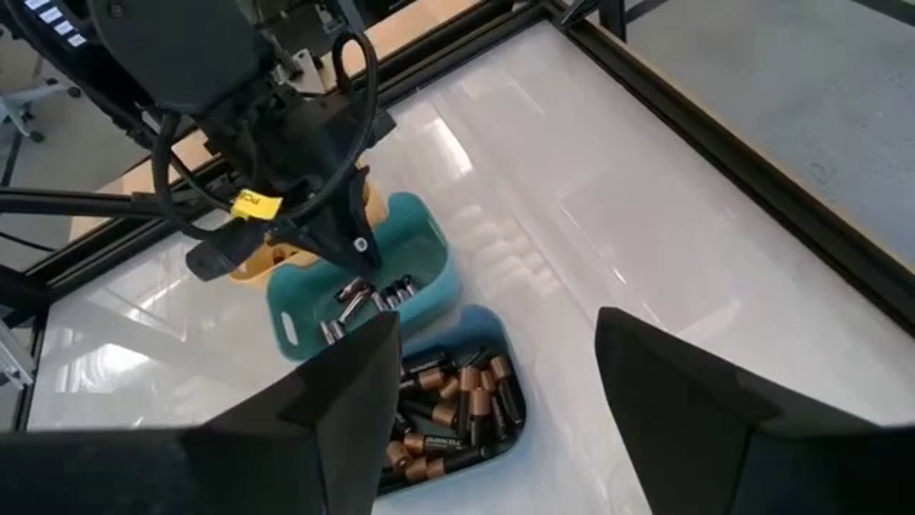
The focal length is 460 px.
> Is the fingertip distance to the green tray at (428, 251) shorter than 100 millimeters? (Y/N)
N.
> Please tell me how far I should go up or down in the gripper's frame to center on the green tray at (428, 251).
Down: 89 millimeters.
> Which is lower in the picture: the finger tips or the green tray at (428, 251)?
The finger tips.
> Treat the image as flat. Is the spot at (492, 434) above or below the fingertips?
Below.
